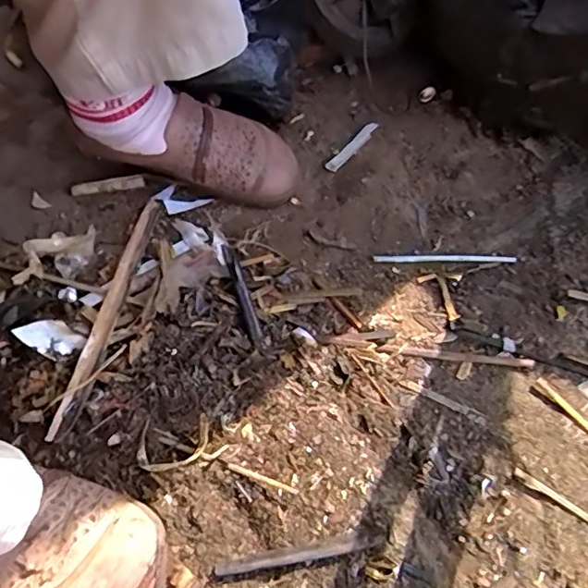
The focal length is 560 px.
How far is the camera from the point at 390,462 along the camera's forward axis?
0.408 metres

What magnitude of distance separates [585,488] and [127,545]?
0.321 meters

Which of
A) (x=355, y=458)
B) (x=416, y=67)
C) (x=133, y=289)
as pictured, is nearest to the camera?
(x=355, y=458)

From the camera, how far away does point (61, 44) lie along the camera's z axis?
401mm

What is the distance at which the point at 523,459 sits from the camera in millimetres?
409

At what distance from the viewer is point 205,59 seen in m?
0.416

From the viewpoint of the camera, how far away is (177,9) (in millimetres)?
388

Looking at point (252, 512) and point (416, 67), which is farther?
point (416, 67)

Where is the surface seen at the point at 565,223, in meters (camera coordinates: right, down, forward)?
(0.248, -0.065, 0.509)

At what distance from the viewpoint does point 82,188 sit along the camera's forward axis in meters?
0.549

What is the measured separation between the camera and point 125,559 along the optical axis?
1.166ft

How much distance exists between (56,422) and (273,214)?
0.256 metres

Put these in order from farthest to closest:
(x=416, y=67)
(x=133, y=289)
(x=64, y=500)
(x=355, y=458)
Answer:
(x=416, y=67), (x=133, y=289), (x=355, y=458), (x=64, y=500)

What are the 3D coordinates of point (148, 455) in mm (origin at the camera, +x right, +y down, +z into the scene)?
(-108, 119, 412)

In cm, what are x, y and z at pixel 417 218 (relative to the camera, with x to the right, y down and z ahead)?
(11.5, -7.0, 51.9)

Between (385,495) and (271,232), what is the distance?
247 mm

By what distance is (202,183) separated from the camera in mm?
514

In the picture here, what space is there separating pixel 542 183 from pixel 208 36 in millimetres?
336

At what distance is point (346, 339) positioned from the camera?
452mm

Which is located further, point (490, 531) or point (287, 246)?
point (287, 246)

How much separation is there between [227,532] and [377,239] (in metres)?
0.276

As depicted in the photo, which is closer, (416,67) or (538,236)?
(538,236)

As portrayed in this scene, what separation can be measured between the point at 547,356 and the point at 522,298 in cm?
5.5
